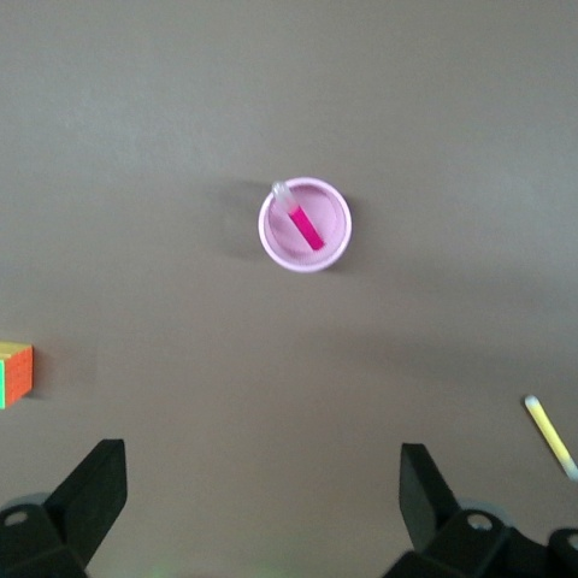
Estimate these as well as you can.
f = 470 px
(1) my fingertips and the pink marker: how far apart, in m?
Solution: 0.317m
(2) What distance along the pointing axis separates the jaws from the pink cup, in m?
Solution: 0.395m
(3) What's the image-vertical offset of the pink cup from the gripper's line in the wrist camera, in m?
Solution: 0.098m up
